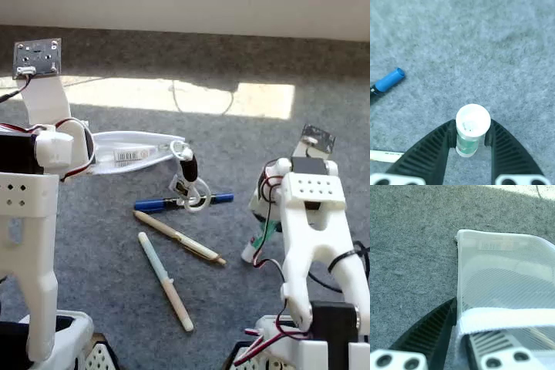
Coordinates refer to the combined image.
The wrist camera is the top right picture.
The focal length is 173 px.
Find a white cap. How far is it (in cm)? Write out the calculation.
Position in the image: (472, 119)
Edge pixels: (458, 132), (486, 110)
Size in the image = √((486 - 458)² + (132 - 110)²) = 36 px
Real size ≈ 2.4 cm
Depth = focal length · real size / size in the image = 173 · 2.4 / 36 = 11.5 cm
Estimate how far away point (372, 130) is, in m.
0.174
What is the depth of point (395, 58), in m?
0.147
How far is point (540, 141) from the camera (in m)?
0.170
